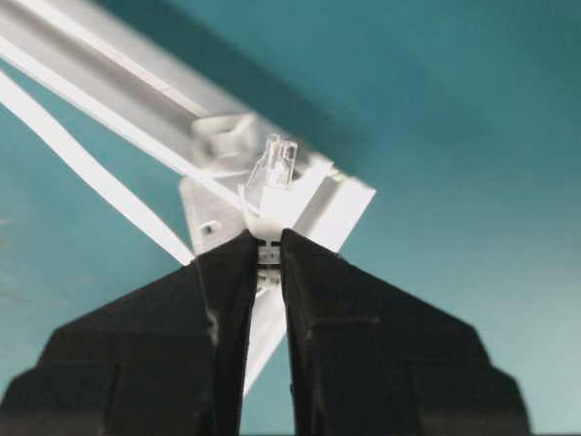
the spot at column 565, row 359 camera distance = 26.8 cm
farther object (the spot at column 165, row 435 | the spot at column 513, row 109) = the spot at column 513, row 109
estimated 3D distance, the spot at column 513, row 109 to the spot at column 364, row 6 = 7.4 cm
